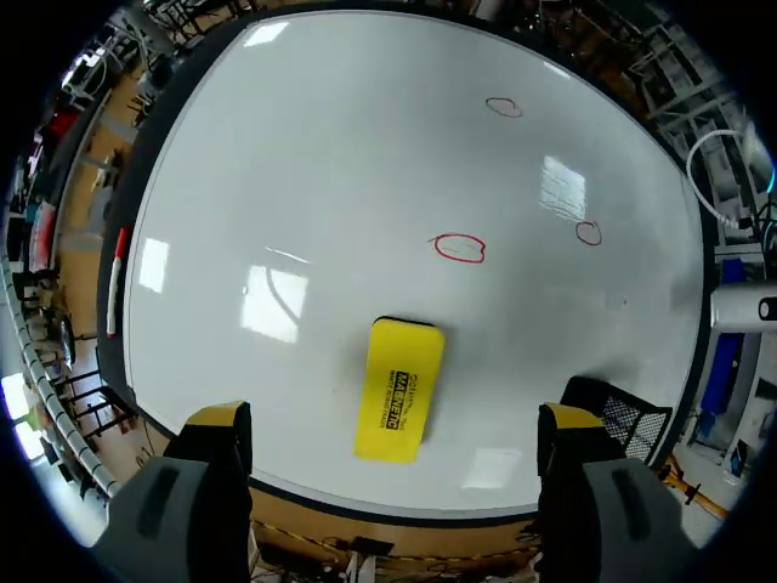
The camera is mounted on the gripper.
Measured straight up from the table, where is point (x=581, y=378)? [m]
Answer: Its height is 0.00 m.
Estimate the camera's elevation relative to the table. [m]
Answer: The camera is at 0.19 m.
